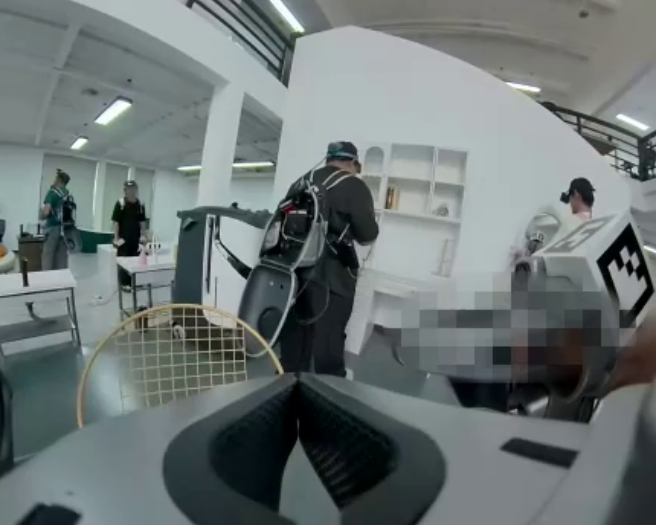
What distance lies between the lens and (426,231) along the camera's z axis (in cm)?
215.5

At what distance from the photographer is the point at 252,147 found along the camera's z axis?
14.558 ft

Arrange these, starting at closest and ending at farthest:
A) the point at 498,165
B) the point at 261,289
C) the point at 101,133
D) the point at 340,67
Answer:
1. the point at 261,289
2. the point at 498,165
3. the point at 340,67
4. the point at 101,133

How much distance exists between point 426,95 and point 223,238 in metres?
2.38

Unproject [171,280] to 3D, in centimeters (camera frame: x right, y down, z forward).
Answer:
(-158.6, 18.4, 202.3)

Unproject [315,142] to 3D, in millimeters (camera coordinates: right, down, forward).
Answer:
(-123, -1411, 2538)

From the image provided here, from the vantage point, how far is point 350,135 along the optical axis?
2346mm

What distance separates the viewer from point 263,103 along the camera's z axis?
2.35 m

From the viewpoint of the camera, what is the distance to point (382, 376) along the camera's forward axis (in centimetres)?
184.5

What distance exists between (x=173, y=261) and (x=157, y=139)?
157.12 inches

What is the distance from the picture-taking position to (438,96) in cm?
196.6

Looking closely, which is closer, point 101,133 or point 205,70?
point 205,70

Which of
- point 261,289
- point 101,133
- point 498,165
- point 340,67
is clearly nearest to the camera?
point 261,289

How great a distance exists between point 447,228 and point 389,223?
54.6 cm

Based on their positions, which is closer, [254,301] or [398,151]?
[254,301]

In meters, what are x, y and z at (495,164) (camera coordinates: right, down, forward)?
(1.559, -0.888, 1.852)

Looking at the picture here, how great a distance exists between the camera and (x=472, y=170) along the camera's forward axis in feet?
6.33

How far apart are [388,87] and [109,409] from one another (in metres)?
3.51

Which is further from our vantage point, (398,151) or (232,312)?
(398,151)

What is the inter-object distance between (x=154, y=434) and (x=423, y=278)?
2375mm

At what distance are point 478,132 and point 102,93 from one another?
4.75 metres

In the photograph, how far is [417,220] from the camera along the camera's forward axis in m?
2.17

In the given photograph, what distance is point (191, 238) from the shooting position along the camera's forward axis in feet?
5.00
